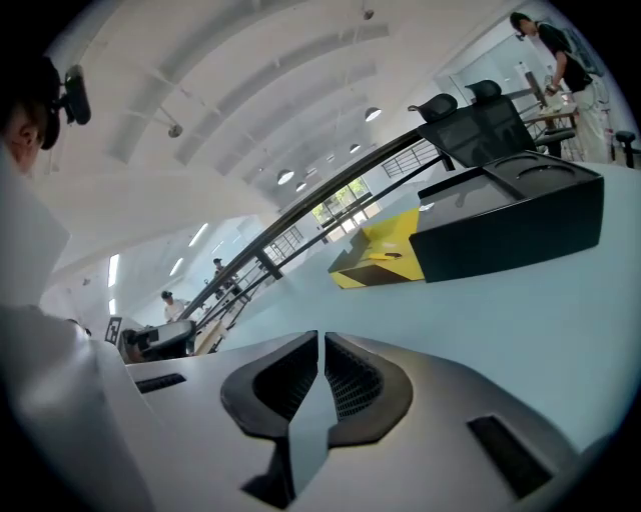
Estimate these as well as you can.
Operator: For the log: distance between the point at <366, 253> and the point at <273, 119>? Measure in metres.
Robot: 4.728 metres.
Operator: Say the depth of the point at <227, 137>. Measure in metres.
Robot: 2.774 metres.
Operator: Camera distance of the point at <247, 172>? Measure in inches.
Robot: 172.7 inches.
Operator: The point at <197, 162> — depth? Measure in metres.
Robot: 2.768 metres.
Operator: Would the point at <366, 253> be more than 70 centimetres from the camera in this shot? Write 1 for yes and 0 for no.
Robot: 0
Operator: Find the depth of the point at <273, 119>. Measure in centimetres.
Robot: 309.2 centimetres.
